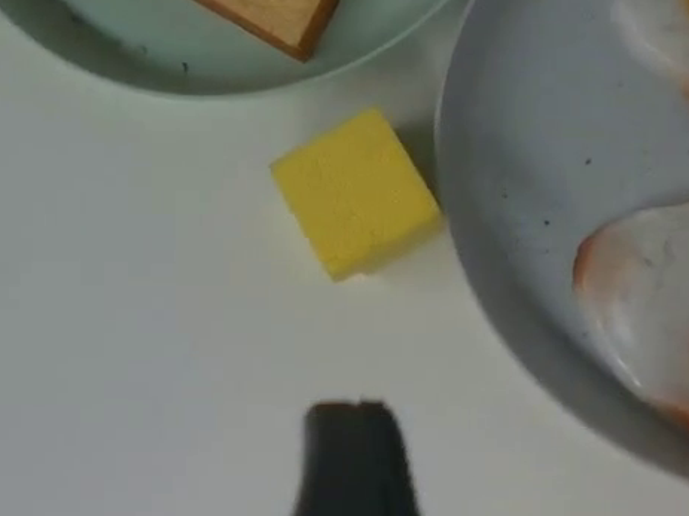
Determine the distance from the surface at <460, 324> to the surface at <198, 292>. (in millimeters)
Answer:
77
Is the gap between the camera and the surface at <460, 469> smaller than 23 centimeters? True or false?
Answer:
False.
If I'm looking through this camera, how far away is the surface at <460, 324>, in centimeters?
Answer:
39.6
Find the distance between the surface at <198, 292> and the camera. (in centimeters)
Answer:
40.4
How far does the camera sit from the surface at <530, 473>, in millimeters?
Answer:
389
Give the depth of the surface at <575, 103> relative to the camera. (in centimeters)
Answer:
39.9
